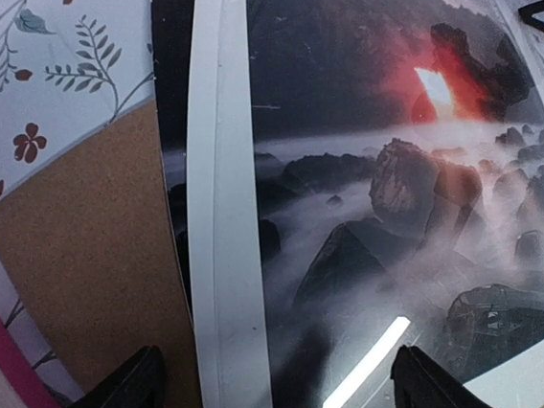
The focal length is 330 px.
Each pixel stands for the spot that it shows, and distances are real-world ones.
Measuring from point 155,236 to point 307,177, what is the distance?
0.063 m

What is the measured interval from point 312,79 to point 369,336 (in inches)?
4.54

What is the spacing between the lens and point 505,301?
14.6 cm

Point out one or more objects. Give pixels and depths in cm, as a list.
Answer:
- mat [219,225]: 11.8 cm

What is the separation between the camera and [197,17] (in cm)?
13.6

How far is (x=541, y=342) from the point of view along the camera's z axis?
5.91 inches

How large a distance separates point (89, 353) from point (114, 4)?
157 millimetres

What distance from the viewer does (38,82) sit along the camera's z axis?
0.113 meters

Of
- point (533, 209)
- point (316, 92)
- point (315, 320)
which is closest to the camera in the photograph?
point (315, 320)

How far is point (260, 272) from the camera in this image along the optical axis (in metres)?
0.117

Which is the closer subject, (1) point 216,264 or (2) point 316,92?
(1) point 216,264

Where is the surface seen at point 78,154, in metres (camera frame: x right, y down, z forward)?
(-0.075, -0.019, 0.111)

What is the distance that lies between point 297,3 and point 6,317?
20.0 cm

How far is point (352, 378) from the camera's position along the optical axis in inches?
4.57

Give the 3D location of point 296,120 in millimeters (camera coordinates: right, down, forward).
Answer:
(10, -35, 135)

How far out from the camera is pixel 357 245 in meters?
0.129

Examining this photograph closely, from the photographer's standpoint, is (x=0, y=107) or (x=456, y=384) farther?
(x=0, y=107)

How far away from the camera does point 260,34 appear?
5.58 inches
